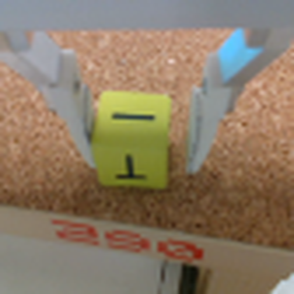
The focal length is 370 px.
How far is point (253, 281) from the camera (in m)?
0.206
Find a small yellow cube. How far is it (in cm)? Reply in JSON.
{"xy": [131, 138], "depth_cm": 16.2}
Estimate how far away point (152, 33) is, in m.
0.261
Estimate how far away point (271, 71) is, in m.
0.235
